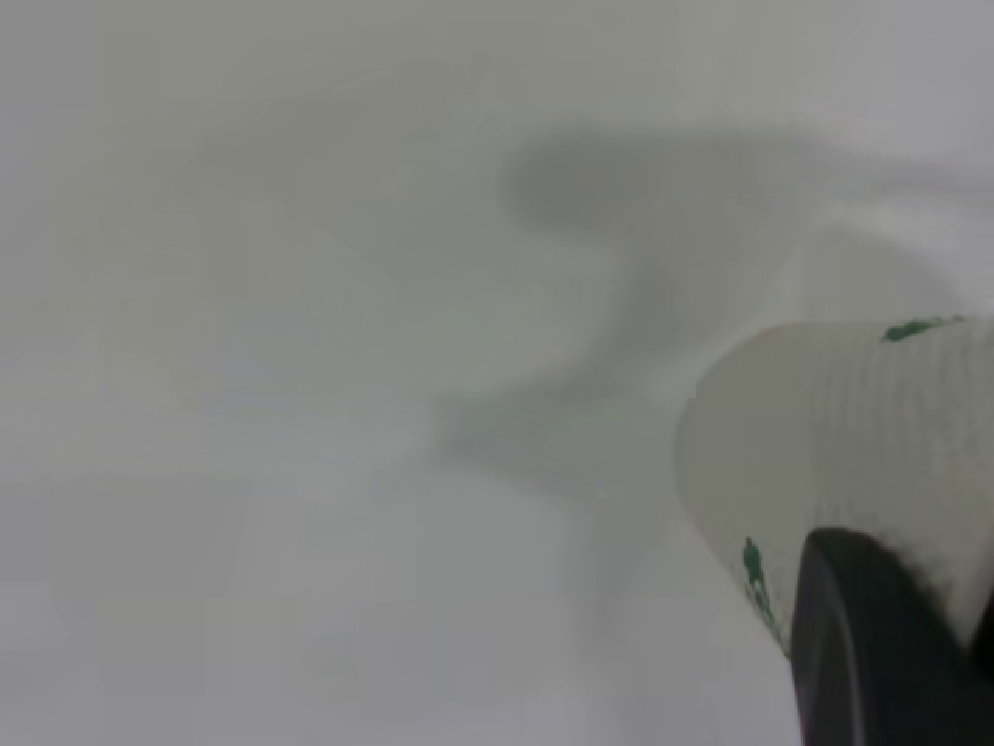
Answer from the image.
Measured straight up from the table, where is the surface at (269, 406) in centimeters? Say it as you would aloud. Zero centimetres
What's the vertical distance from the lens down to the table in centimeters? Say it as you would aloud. Thirty-two centimetres
